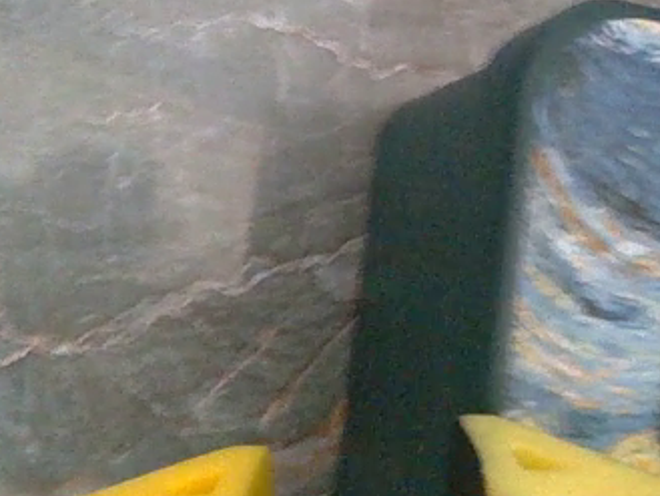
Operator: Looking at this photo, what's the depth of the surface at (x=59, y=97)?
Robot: Depth: 0.149 metres.
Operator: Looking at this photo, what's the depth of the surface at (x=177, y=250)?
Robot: Depth: 0.157 metres.
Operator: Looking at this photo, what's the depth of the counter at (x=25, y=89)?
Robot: Depth: 0.147 metres.
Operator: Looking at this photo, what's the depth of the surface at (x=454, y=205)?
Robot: Depth: 0.116 metres.
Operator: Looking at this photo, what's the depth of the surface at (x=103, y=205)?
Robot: Depth: 0.153 metres.
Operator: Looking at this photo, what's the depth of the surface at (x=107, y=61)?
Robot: Depth: 0.151 metres.
